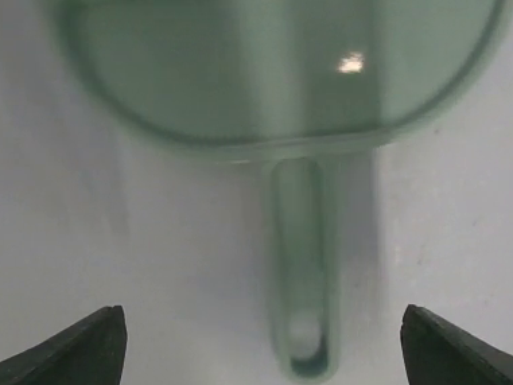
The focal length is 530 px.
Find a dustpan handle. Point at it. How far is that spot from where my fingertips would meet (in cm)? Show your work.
Where the fingertips would meet: pixel (255, 310), depth ≈ 14.9 cm
Dustpan handle: pixel (302, 205), depth ≈ 15.9 cm
Ahead = object depth − fingertip depth = 15.9 − 14.9 = 1.0 cm
Right of the fingertips ≈ 1.4 cm
Down from the fingertips ≈ -3.1 cm
Straight-line distance = √(ahead² + right² + down²) = √(1.0² + 1.4² + (-3.1)²) = 3.5 cm
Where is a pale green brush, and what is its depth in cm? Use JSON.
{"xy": [283, 50], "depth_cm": 14.1}
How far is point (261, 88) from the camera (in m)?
0.14
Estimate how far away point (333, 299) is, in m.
0.17
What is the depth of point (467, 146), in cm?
15.4
